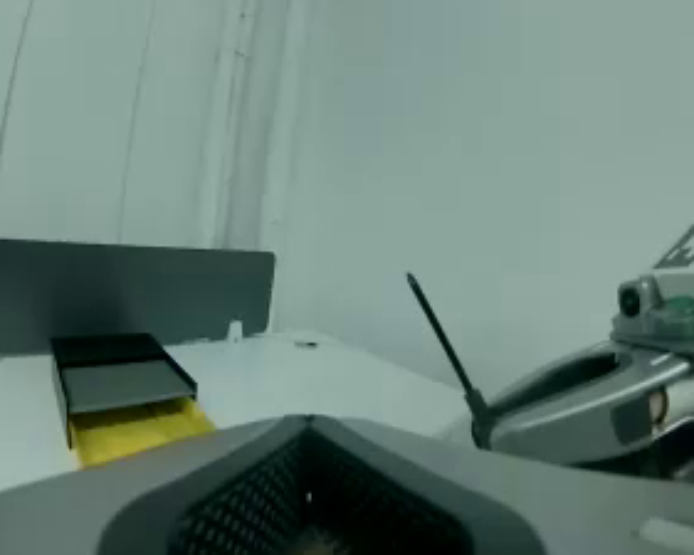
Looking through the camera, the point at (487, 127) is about 88 centimetres away.
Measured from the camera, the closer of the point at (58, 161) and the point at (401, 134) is the point at (58, 161).
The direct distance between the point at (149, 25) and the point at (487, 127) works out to 92 centimetres.
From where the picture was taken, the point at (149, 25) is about 75 centimetres away.
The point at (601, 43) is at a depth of 70 centimetres.
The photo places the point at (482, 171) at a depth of 90 centimetres.
